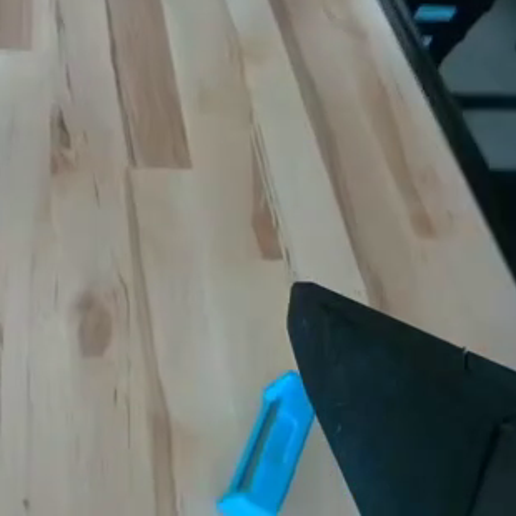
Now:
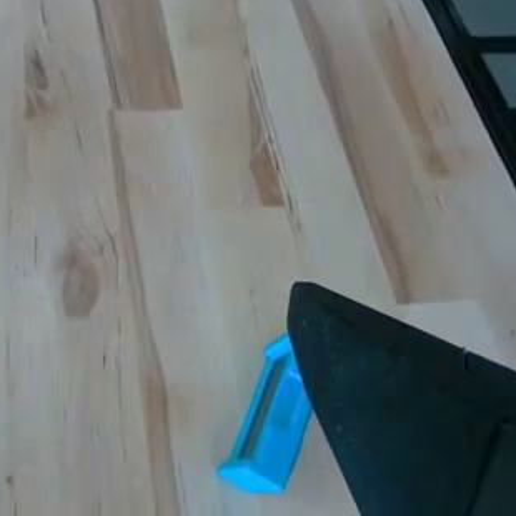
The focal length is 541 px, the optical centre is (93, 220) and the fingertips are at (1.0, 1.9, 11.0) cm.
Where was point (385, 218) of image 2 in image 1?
[375, 273]
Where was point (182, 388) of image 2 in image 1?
[185, 426]
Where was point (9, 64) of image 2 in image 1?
[36, 124]
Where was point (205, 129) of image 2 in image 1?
[212, 187]
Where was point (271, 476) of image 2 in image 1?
[265, 505]
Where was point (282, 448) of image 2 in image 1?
[274, 481]
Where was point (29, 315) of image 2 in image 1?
[48, 353]
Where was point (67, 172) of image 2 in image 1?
[86, 223]
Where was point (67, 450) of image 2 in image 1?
[79, 478]
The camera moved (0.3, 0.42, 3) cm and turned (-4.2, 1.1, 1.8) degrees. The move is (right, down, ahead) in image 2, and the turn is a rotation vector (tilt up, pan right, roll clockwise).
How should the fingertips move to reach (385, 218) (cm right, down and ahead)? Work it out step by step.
Match in image 1: (375, 273)
Lens distortion: small
With the camera's turn undone = (375, 273) rotated by (4.2, -1.1, -1.8) degrees = (362, 224)
Parallax in x = 362 - 385 = -23 px
Pixels from centre = 362 - 93 = 269 px
Depth = (focal length * move right - pixels from centre * move ahead) / parallax = (541 * 0.3 - 269 * 3) / (-23) = (162.3 - 807) / (-23) = -644.7 / (-23) = 28.0 cm
Right of the camera ≈ 15.3 cm
Down from the camera ≈ -0.1 cm
From the fingertips = (right, down, depth) - fingertips = (15.3, -0.1, 28.0) - (1.0, 1.9, 11.0) = (14.3, -2.0, 17.0) cm
Between the fingers? no
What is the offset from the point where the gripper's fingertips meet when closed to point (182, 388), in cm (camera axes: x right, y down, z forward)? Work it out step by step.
Match in image 1: (185, 426)
Lens distortion: small
With the camera's turn undone = (185, 426) rotated by (4.2, -1.1, -1.8) degrees = (178, 378)
Parallax in y = 378 - 388 = -10 px
Pixels from centre = 378 - 220 = 158 px
Depth = (focal length * move down - pixels from centre * move ahead) / parallax = (541 * 0.42 - 158 * 3) / (-10) = (227.22 - 474) / (-10) = -246.78 / (-10) = 24.7 cm
Right of the camera = (x - centre x) * depth / focal length = (182 - 93) * 24.7 / 541 = 4.1 cm
Down from the camera = (y - centre y) * depth / focal length = (388 - 220) * 24.7 / 541 = 7.7 cm
From the fingertips = (right, down, depth) - fingertips = (4.1, 7.7, 24.7) - (1.0, 1.9, 11.0) = (3.1, 5.8, 13.7) cm
Between the fingers? no
